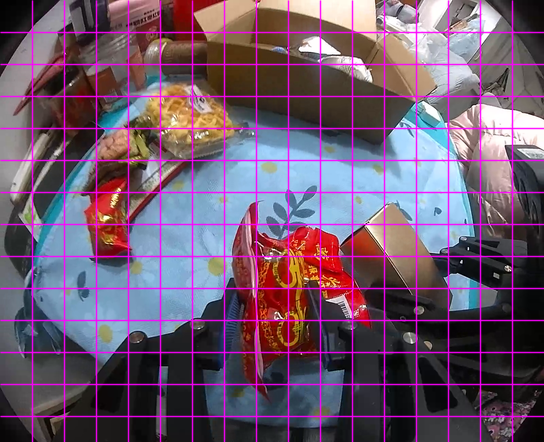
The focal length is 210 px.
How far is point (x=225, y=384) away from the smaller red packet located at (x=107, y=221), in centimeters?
The direct distance between point (x=225, y=384) and the smaller red packet located at (x=107, y=221) works out to 15.7 centimetres.
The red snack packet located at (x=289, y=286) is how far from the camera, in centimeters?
From the lens, the red snack packet located at (x=289, y=286) is about 10.1 centimetres away.
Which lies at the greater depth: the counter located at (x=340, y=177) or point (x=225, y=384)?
Of the counter located at (x=340, y=177) and point (x=225, y=384), the one with the larger depth is the counter located at (x=340, y=177).
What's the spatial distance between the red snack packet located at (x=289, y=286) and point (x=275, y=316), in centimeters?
As the crow flies, the red snack packet located at (x=289, y=286) to point (x=275, y=316) is 1.6 centimetres.
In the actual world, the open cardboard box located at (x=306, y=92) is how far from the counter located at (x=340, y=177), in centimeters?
The open cardboard box located at (x=306, y=92) and the counter located at (x=340, y=177) are 10.0 centimetres apart.
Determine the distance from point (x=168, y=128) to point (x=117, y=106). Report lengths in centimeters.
A straight line from point (x=168, y=128) to point (x=117, y=106) would be 16.3 centimetres long.
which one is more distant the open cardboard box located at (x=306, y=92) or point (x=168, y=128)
Checking the open cardboard box located at (x=306, y=92) against point (x=168, y=128), the farther from the camera turns out to be the open cardboard box located at (x=306, y=92).
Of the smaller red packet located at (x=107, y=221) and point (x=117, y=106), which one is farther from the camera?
In this photo, of point (x=117, y=106) and the smaller red packet located at (x=107, y=221), the more distant one is point (x=117, y=106).
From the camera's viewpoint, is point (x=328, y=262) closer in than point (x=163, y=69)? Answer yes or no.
yes
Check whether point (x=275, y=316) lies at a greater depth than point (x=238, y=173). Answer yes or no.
no
